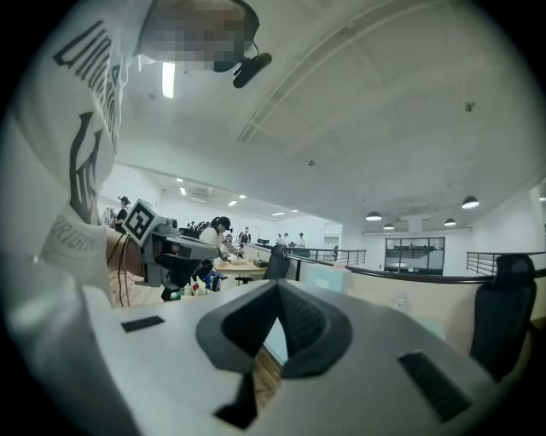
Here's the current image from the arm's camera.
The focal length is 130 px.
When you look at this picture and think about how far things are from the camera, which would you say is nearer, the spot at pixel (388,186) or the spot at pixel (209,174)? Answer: The spot at pixel (209,174), I think.
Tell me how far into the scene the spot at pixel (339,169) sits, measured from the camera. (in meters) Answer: 3.42 m or so.
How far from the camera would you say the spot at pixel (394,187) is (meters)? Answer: I'd say 3.52 m.
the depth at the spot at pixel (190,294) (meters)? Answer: That's 1.04 m.
